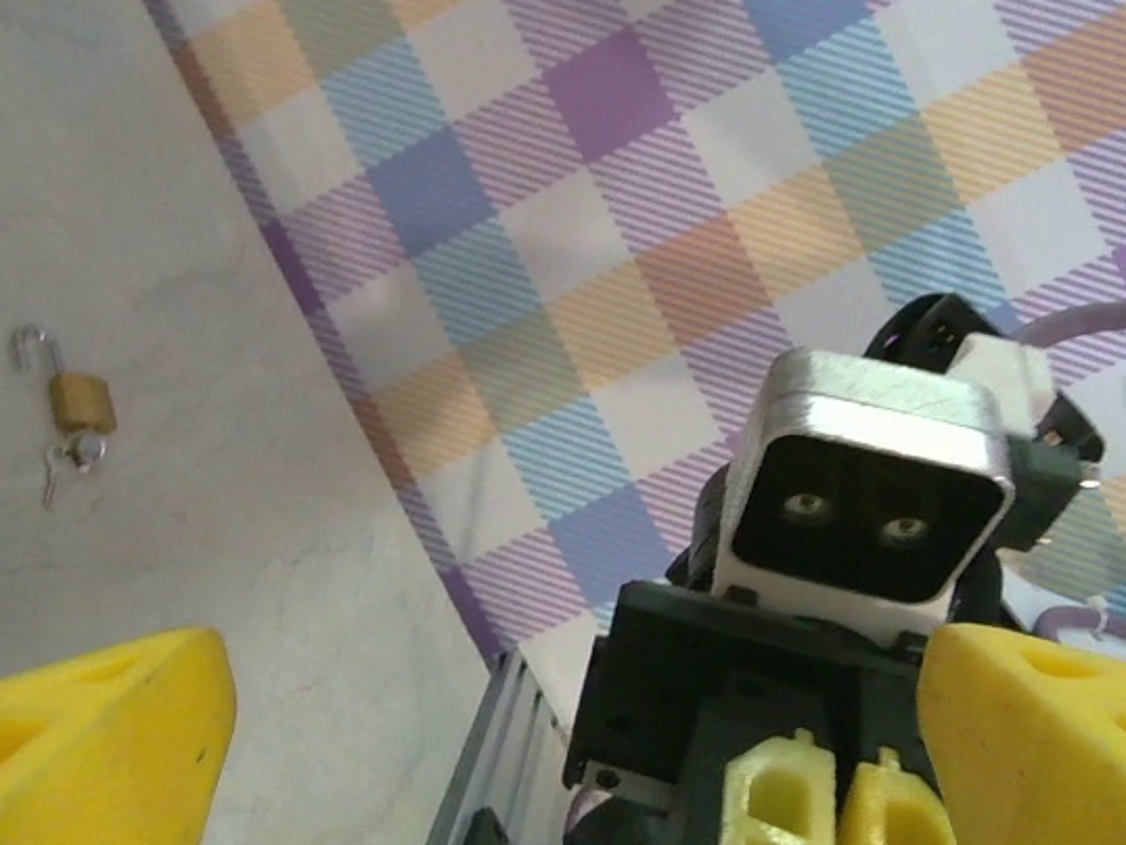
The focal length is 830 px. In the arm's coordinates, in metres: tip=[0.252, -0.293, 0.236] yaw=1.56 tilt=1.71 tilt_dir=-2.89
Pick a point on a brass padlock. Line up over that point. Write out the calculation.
Brass padlock: at (82, 402)
Spot straight below the gripper: left of the image
Error right in the image ≈ -0.082 m (as if seen from straight overhead; perspective puts the point's pixel right of the landing spot)
Error up in the image ≈ 0.259 m
Image right, in the arm's axes = (cos(yaw), sin(yaw)) = (cos(1.56), sin(1.56)) = (0.011, 1.000)
Image up, in the arm's axes = (-sin(yaw), cos(yaw)) = (-1.000, 0.011)
Move = error right × image right + error up × image up = -0.082 × (0.011, 1.000) + 0.259 × (-1.000, 0.011) = (-0.260, -0.079) m
Goal = tip + move = (0.252, -0.293) + (-0.260, -0.079) = (-0.008, -0.372) m
Length of the move = √((-0.260)² + (-0.079)²) = 0.272 m
Lined up before moving (within 0.02 m)? 0.272 ≥ 0.02, so no
